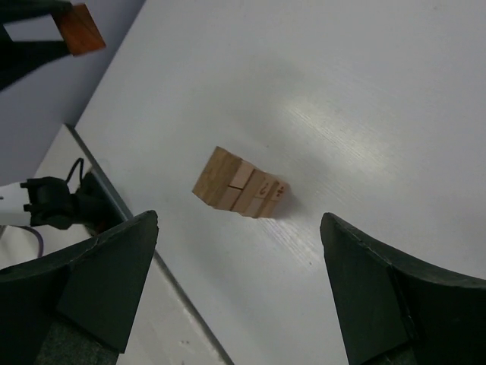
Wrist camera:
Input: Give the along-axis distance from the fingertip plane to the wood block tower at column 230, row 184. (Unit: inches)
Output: 5.0
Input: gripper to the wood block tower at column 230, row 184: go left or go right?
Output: left
